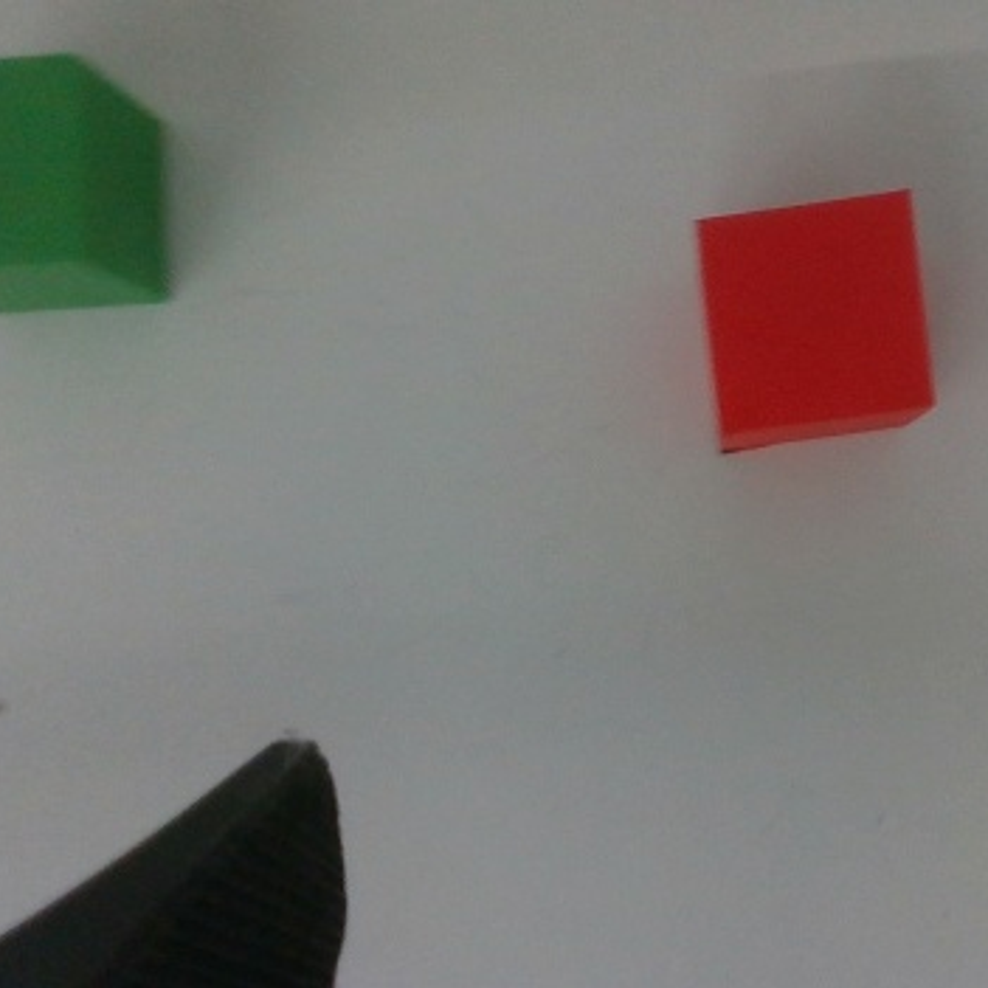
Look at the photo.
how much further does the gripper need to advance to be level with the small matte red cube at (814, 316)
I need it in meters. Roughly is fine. about 0.19 m
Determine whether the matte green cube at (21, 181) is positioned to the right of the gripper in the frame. nope
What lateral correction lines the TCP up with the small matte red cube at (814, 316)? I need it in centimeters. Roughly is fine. right by 3 cm
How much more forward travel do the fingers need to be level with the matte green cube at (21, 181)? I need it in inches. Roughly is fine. about 8 in
